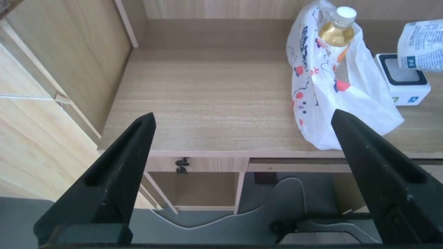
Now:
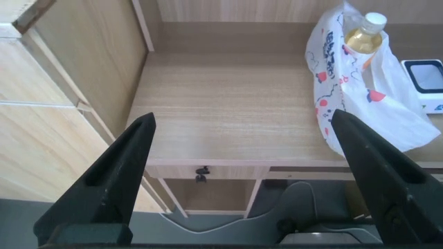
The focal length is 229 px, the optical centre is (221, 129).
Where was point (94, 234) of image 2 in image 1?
on the gripper
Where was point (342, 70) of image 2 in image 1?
[313, 63]
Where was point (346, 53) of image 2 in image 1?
[318, 46]
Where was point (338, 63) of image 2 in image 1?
[311, 56]
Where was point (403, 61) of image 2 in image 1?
[378, 55]
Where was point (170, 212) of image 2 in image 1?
[161, 208]
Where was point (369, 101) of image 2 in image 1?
[336, 91]
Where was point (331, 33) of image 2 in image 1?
[306, 27]
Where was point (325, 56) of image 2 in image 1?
[301, 50]
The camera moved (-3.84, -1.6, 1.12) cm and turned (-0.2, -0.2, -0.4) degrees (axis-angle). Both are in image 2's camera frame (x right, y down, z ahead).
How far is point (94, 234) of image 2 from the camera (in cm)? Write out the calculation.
Match in image 1: it moves with the camera, so can't triangulate
Depth ≈ 6.4 cm
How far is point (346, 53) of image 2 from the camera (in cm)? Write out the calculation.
Match in image 1: (318, 46)
Lens distortion: small
Without the rotation = (318, 46) rotated by (0.2, 0.2, 0.4) degrees = (320, 46)
Parallax in x = 320 − 346 = -26 px
Pixels from centre = 320 − 221 = 99 px
Depth = (focal length × move right − pixels from centre × move ahead) / parallax = (229 × (-3.84) − 99 × 1.12) / (-26) = (-879.36 − 110.88) / (-26) = -990.24 / (-26) = 38.1 cm
